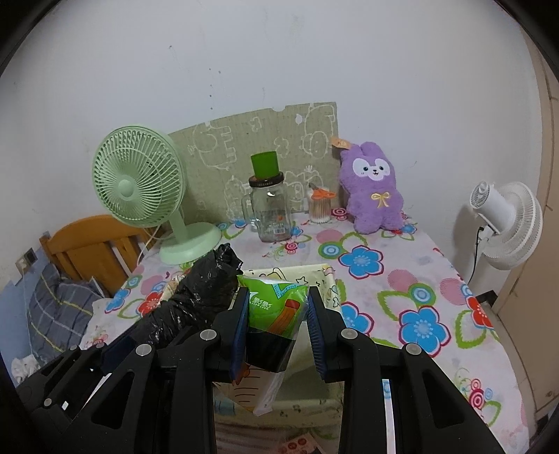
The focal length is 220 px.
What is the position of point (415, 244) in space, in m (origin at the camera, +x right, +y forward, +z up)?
(0.279, 0.372, -0.011)

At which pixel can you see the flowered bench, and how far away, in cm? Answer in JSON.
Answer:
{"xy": [402, 279], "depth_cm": 30.7}

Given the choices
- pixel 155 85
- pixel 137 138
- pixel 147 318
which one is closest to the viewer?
pixel 147 318

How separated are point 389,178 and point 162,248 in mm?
566

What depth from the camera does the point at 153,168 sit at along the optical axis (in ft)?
1.024

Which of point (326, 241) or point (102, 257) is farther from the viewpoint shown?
point (102, 257)

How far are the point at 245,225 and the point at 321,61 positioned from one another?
467mm

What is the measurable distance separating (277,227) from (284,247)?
43mm

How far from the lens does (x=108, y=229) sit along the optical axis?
0.594 metres

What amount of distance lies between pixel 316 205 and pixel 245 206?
0.201 metres

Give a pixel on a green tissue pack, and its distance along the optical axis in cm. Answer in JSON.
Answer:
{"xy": [276, 304], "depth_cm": 10.2}

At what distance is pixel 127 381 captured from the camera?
4.8cm

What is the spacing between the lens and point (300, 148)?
1.630 feet

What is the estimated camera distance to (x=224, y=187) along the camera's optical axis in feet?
1.823

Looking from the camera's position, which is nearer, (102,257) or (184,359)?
(184,359)

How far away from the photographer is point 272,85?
414 mm

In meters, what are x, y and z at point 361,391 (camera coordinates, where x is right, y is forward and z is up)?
(0.025, 0.049, -0.045)

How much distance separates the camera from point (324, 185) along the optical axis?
54.5 centimetres

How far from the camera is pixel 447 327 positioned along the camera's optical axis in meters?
0.210
